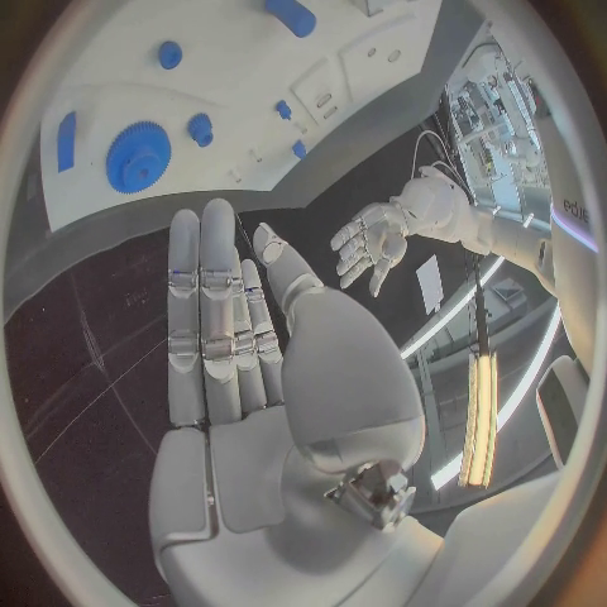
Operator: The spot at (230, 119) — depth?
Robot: Looks like 6 inches.
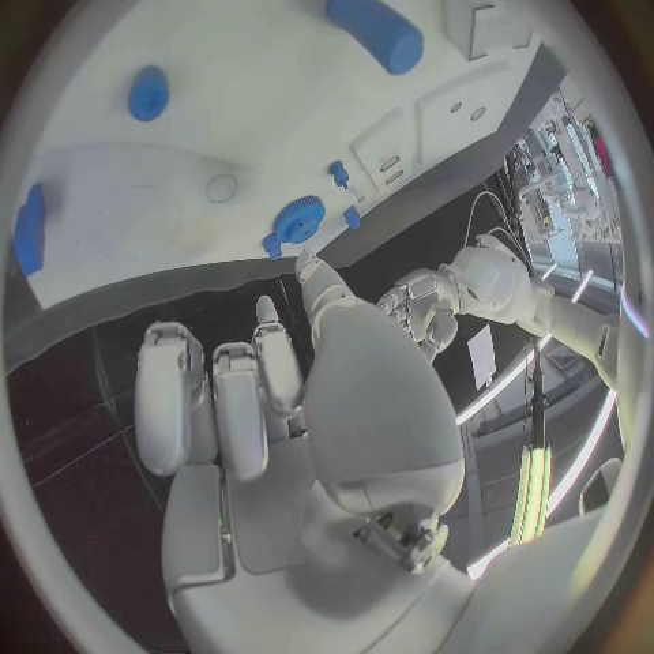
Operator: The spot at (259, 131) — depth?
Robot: Looks like 3 inches.
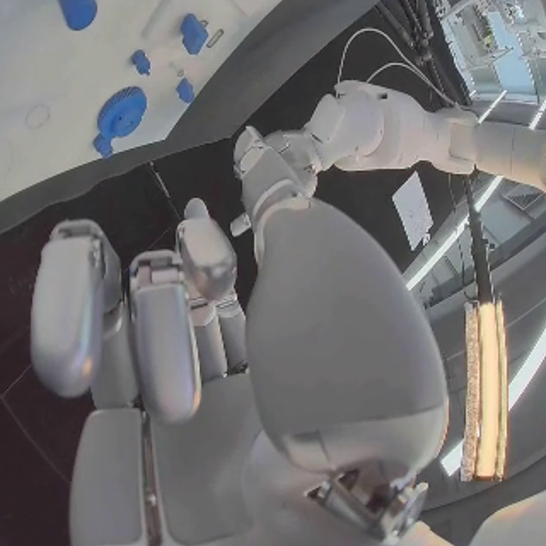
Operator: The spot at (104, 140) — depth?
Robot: Looks like 9 inches.
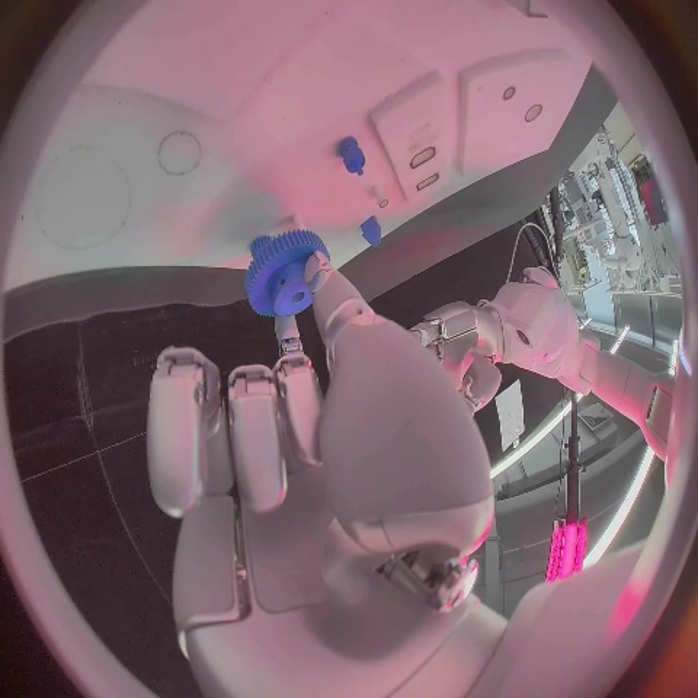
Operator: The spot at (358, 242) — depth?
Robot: Looks like 11 inches.
